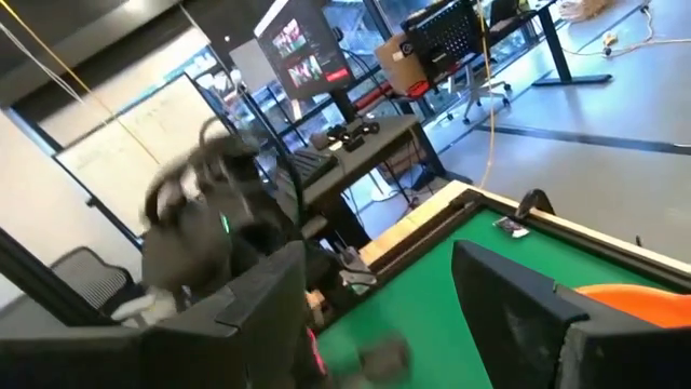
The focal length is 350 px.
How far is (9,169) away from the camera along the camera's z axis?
2744 mm

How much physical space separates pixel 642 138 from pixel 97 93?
3.957m

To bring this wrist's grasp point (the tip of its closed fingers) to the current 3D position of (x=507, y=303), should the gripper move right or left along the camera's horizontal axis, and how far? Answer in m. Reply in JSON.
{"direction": "right", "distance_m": 0.023}

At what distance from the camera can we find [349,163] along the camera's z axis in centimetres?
109.3

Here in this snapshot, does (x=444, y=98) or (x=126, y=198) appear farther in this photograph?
(x=444, y=98)

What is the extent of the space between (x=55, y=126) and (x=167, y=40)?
3.833 ft

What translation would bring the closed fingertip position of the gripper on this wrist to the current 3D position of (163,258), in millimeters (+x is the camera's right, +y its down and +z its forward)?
(-140, 25, 130)

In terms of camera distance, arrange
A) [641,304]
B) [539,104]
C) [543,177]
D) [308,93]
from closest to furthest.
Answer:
[641,304] < [308,93] < [543,177] < [539,104]

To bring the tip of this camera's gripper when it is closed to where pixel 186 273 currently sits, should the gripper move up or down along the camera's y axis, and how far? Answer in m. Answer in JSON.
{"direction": "down", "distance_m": 0.035}

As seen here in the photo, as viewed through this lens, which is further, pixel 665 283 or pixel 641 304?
pixel 665 283

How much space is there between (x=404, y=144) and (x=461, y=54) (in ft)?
5.257

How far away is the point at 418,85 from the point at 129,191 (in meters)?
2.569

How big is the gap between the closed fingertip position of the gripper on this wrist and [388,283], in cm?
65.2

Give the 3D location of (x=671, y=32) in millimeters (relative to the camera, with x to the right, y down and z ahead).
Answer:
(2456, -1250, 2679)

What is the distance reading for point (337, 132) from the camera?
136.6 cm

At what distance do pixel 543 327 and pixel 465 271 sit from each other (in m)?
0.032

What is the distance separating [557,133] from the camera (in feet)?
8.017

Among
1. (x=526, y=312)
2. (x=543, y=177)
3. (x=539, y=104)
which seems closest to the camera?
(x=526, y=312)

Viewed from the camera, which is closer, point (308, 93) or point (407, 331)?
point (407, 331)

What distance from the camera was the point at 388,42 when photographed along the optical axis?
241.9 centimetres

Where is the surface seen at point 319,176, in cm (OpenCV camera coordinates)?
(-10.3, -5.8, 109.1)

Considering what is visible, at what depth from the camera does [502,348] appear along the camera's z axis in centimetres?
7.9

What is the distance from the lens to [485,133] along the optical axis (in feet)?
10.044

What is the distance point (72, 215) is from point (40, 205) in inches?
9.13

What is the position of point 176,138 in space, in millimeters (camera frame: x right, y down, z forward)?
(-1540, -493, 3048)

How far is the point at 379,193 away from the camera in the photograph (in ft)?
10.450

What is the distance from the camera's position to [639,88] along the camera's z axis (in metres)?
2.337
